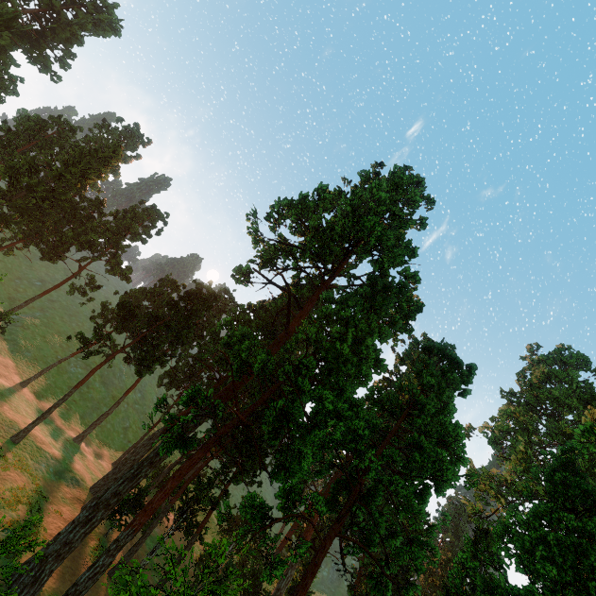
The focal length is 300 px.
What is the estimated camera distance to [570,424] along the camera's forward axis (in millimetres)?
46948

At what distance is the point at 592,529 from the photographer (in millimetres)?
12856

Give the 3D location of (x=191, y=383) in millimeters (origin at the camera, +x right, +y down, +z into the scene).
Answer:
(-16889, 13499, 48032)

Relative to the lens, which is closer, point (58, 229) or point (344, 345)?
point (344, 345)

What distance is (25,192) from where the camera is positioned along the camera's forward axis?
150ft

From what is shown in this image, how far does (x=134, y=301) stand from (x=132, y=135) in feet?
127

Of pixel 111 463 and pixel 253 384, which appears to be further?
pixel 111 463

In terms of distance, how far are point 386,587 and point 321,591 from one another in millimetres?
74834

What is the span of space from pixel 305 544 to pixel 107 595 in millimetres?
19604

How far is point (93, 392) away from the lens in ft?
177

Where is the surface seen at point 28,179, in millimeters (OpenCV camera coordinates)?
(-38586, -16936, 43452)

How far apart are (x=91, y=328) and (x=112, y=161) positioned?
39.7 meters

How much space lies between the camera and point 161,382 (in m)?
48.7

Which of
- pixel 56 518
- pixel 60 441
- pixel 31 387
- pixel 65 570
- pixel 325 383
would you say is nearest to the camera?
pixel 325 383

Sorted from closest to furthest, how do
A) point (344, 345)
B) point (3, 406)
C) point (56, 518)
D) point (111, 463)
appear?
1. point (344, 345)
2. point (56, 518)
3. point (3, 406)
4. point (111, 463)

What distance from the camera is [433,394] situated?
2145 centimetres

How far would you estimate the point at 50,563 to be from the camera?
59.0 ft

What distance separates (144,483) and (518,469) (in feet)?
176

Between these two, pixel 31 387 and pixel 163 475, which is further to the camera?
pixel 31 387

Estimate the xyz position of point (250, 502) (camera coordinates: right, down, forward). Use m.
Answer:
(-2.41, 10.50, 15.57)

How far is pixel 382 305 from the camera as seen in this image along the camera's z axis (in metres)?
23.9

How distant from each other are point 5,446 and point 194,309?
20.8 metres

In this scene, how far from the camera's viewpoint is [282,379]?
61.4 feet
